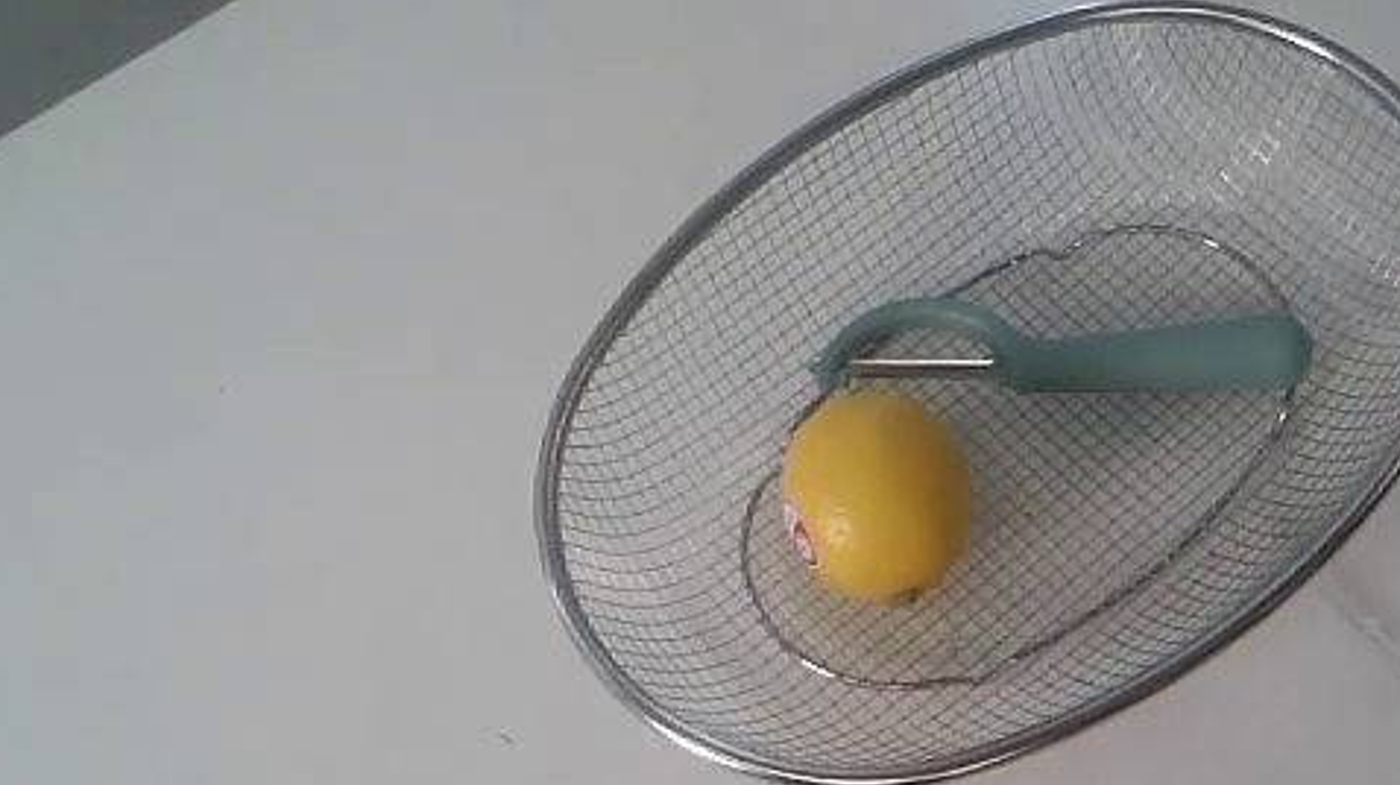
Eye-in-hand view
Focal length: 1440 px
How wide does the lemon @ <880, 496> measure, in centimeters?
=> 5.6 cm.
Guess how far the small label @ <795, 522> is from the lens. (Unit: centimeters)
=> 43.5 cm.
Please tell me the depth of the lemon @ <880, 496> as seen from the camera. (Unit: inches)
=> 16.6 in.
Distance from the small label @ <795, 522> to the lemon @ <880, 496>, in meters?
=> 0.030 m.
